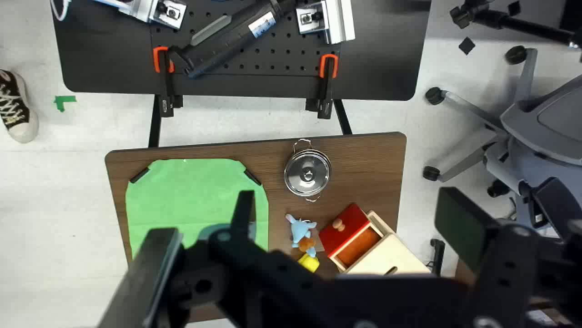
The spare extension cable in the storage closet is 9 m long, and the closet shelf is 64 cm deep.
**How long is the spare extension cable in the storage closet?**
9 m

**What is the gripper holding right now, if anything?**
It doesn't appear to be holding anything.

**I need to know if the spot at pixel column 262, row 23 is closer than 460 mm to the camera.**
No

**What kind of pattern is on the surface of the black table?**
Rows of small holes

**At what distance from the camera does the grey chair at pixel column 541, row 132 appear (mm)? A rough figure will do. Digits only.**
1045

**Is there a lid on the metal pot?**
Yes, the pot has its lid on.

